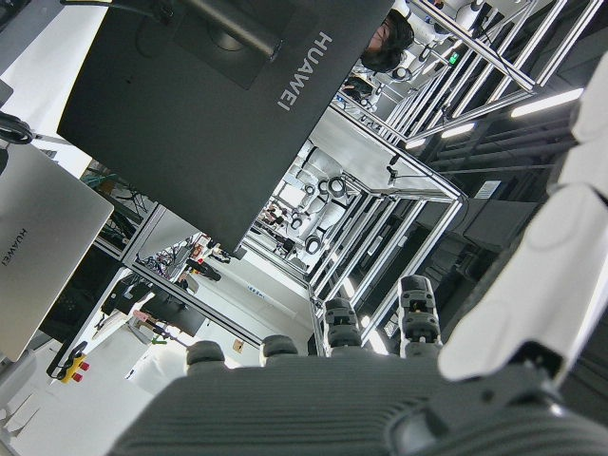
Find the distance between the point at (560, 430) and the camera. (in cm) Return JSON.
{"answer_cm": 6.9}

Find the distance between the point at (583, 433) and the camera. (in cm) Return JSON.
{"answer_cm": 7.0}

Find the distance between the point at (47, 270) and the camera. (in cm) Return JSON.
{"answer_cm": 73.2}

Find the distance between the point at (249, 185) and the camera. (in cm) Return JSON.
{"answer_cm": 60.9}

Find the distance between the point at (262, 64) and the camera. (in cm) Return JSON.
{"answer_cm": 57.3}

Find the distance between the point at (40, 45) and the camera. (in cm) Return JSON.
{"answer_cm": 66.9}

